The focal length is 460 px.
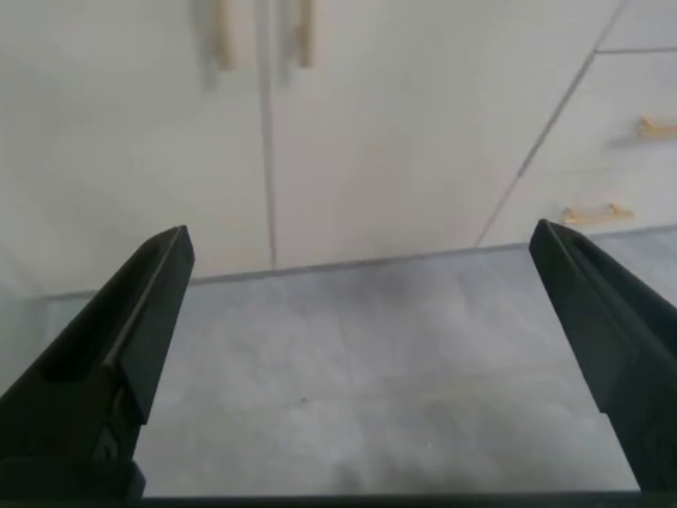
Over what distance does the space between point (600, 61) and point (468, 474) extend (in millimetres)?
672

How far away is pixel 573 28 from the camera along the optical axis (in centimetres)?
53.1

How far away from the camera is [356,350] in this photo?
907mm

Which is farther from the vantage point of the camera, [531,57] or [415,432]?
[415,432]

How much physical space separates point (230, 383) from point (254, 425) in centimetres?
9.1

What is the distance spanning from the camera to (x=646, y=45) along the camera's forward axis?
1.884ft

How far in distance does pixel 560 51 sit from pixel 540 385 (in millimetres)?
622

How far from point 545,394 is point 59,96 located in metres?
0.919

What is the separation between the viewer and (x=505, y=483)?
0.792 metres

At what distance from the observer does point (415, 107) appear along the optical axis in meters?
0.585

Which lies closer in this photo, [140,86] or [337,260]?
[140,86]

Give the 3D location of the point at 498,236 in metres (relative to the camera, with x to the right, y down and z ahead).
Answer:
(0.316, -0.036, 0.915)

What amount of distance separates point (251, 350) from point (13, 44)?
2.030ft

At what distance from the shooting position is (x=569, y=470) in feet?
2.661

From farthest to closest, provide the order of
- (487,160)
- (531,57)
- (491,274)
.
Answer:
1. (491,274)
2. (487,160)
3. (531,57)

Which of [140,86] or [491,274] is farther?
[491,274]

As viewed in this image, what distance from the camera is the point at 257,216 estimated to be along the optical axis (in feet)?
2.328

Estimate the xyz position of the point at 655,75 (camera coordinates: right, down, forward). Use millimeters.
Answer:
(426, -241, 621)

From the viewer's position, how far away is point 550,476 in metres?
0.804

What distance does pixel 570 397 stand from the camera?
891 mm

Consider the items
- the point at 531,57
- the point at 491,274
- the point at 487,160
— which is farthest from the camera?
the point at 491,274

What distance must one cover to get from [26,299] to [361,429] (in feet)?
2.067

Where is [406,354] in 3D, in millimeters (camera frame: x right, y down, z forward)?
(134, 200, 911)
